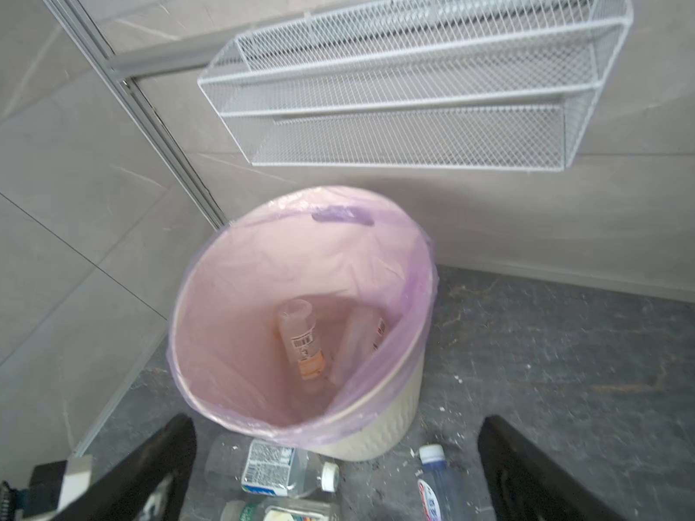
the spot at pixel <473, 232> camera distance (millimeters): 565
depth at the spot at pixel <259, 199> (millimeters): 731
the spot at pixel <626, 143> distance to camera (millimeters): 377
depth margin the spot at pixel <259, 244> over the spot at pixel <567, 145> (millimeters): 78
